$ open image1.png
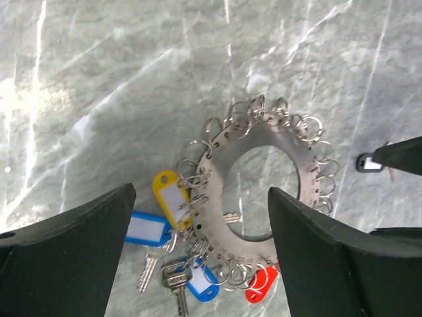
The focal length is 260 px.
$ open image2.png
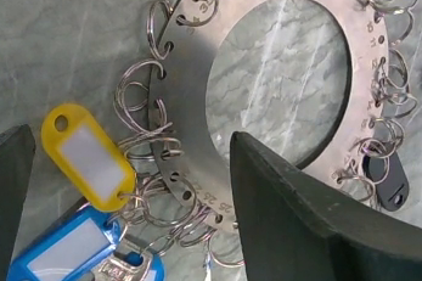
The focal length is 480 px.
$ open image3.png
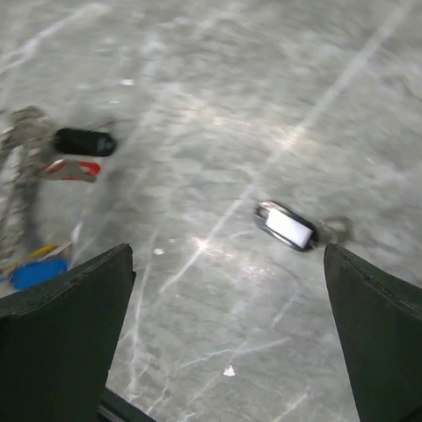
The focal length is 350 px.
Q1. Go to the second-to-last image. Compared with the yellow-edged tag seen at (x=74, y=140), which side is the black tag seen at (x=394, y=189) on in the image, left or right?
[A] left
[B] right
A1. [B] right

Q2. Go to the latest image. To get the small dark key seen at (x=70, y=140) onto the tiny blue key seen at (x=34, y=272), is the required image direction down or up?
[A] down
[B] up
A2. [A] down

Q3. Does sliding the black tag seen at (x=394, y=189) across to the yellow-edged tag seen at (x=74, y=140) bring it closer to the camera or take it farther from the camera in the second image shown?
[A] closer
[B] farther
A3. [A] closer

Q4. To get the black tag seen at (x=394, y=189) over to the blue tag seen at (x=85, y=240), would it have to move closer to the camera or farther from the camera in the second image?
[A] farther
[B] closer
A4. [B] closer

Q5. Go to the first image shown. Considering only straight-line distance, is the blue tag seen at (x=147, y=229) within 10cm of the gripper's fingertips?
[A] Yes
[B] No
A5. [A] Yes

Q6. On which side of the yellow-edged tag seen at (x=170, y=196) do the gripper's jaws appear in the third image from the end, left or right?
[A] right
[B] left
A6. [A] right

